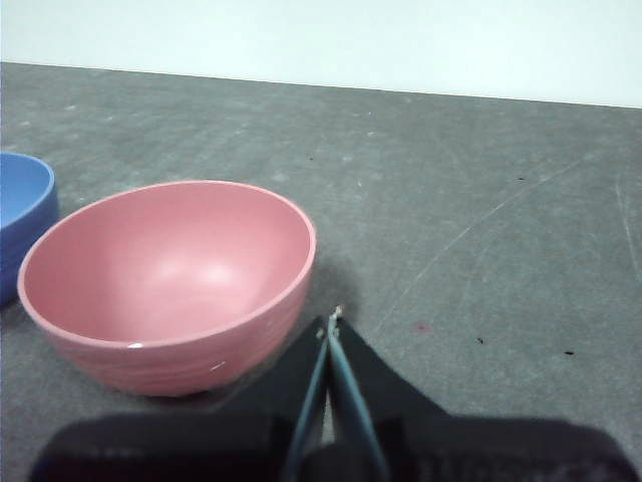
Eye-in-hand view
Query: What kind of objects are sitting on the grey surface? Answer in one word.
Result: Bowls
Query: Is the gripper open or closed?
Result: It looks closed
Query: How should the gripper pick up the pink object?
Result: Grip it gently by the rim and keep it level while lifting.
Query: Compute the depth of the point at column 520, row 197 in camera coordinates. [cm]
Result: 44.5 centimeters
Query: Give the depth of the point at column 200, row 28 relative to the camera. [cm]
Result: 74.8 centimeters
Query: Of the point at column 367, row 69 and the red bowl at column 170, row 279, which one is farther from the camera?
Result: the point at column 367, row 69
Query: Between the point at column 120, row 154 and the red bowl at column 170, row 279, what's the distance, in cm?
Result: 27.3 centimeters
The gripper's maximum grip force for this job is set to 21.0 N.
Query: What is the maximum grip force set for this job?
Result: 21.0 N
